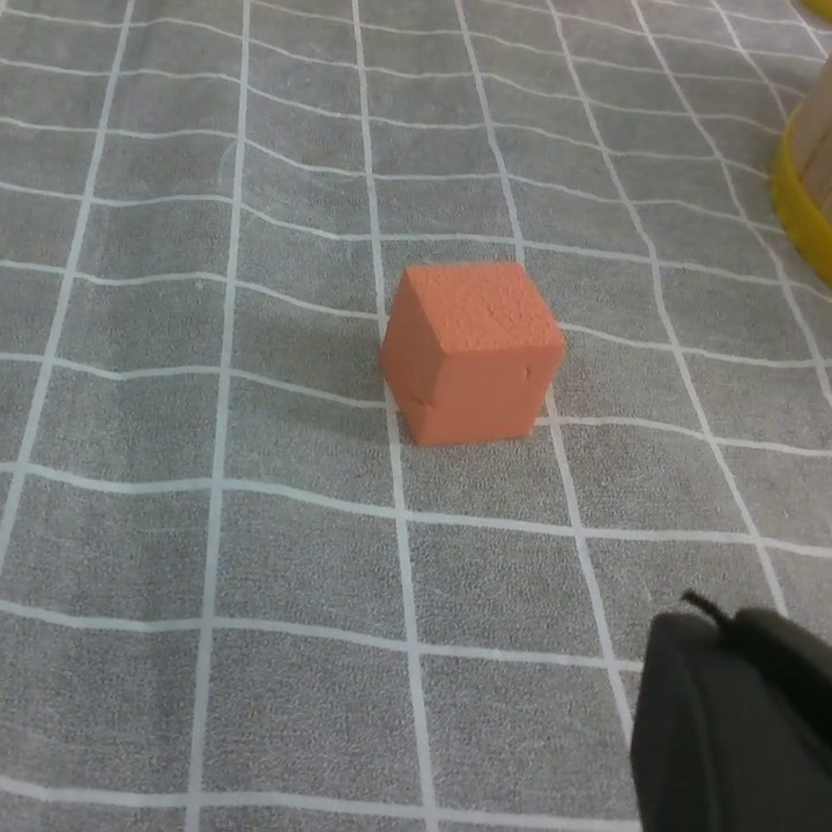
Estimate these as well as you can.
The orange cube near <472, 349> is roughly 5.3 centimetres across.
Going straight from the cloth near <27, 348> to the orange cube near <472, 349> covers 11.9 centimetres.
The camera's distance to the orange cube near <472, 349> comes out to 26.3 centimetres.
